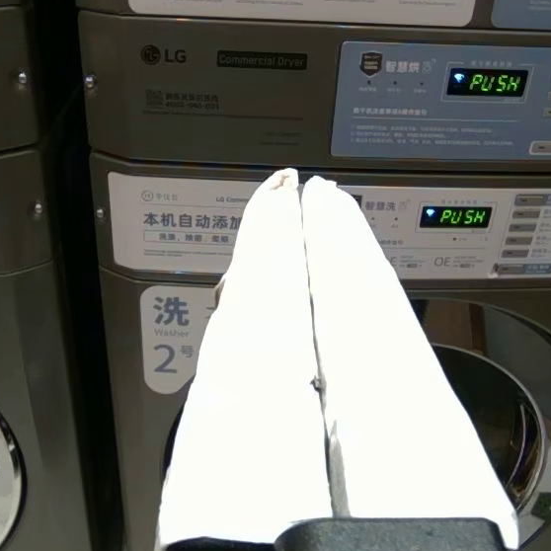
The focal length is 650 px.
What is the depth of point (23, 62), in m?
0.58
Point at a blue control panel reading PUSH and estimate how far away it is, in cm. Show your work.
Pixel: (448, 103)
Edge pixels: (492, 159), (495, 47)
Apparent size = sqrt((495 - 492)**2 + (159 - 47)**2) = 112 px
Real size ~ 10.2 cm
Distance = focal length * real size / apparent size = 650 * 10.2 / 112 = 59.2 cm
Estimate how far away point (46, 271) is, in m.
0.70
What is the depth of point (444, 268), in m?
0.66
